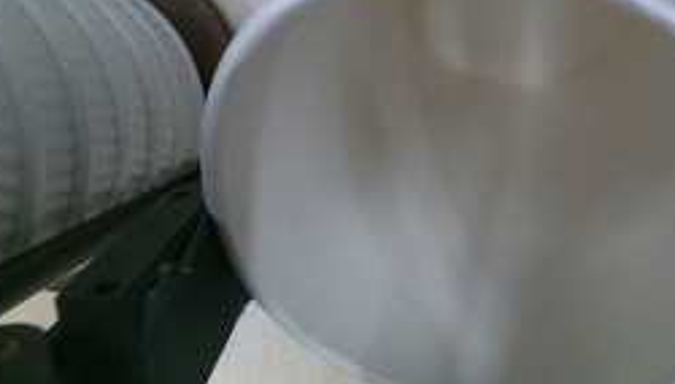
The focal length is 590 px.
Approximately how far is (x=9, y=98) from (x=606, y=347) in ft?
0.315

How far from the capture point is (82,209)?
0.377ft

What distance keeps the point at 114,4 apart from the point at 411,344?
10.7 centimetres

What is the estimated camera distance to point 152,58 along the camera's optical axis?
14.5cm

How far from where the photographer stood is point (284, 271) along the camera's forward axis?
0.088 m

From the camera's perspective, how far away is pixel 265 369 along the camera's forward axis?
19.6 cm

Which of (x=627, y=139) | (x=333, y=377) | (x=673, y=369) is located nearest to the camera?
(x=673, y=369)

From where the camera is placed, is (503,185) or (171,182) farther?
(171,182)

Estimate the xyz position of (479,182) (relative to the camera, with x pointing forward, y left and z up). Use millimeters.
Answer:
(109, -27, 2)

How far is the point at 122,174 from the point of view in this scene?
128 millimetres

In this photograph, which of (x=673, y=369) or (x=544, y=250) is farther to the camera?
(x=544, y=250)

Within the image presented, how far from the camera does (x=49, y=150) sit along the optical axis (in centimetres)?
10.3

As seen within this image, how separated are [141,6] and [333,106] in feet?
0.287

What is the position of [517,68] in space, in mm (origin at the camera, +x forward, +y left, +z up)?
(133, -42, 29)

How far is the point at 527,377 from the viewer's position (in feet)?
0.281

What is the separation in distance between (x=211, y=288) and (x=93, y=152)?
48 millimetres

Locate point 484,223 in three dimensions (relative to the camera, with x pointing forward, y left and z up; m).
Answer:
(0.103, -0.026, -0.006)

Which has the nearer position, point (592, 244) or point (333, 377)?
point (592, 244)

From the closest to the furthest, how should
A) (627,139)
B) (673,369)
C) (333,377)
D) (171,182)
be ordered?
(673,369), (627,139), (171,182), (333,377)

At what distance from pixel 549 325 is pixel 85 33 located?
0.103 meters

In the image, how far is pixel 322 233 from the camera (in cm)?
9.3

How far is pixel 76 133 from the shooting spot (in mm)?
110
